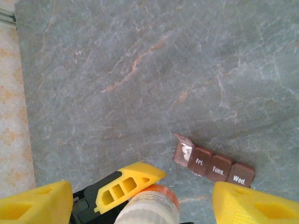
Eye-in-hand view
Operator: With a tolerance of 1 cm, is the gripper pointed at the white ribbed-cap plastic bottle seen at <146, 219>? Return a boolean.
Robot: False
